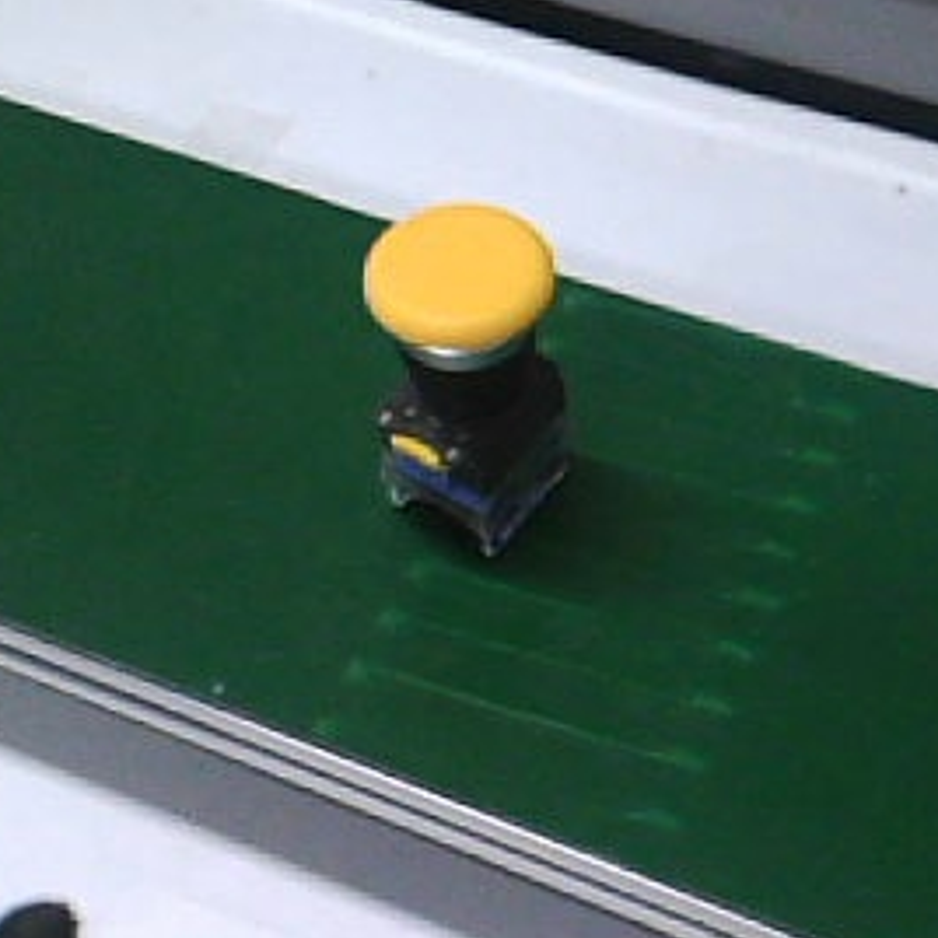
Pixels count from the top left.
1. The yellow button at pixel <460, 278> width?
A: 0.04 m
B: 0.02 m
A
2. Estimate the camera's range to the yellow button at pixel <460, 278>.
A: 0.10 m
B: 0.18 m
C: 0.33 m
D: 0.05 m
C
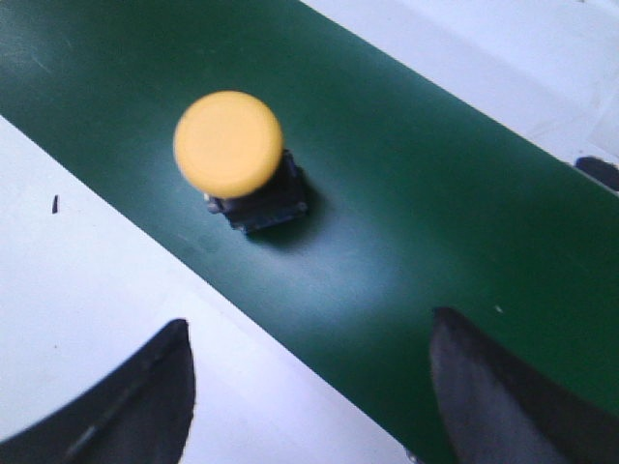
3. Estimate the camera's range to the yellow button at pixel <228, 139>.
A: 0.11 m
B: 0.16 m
B
